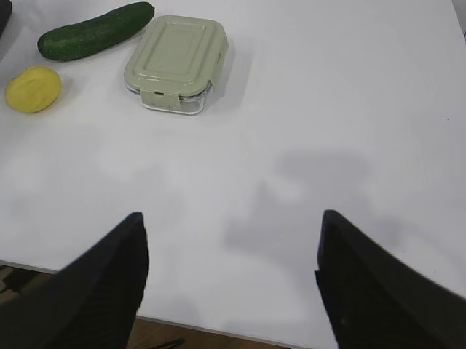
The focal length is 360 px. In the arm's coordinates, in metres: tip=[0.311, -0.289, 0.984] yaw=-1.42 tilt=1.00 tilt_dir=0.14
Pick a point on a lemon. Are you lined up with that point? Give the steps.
Lemon: at (36, 87)
Going straight down, the gripper lands at: (225, 331)
Error right in the image ≈ -0.225 m
Error up in the image ≈ 0.269 m
Image right, in the arm's axes = (cos(yaw), sin(yaw)) = (cos(-1.42), sin(-1.42)) = (0.150, -0.989)
Image up, in the arm's axes = (-sin(yaw), cos(yaw)) = (0.989, 0.150)
Move = error right × image right + error up × image up = -0.225 × (0.150, -0.989) + 0.269 × (0.989, 0.150) = (0.232, 0.263) m
New position = tip + move = (0.311, -0.289) + (0.232, 0.263) = (0.543, -0.026) m
Length of the move = √(0.232² + 0.263²) = 0.351 m
Lined up (within 0.02 m)? 0.351 ≥ 0.02, so no
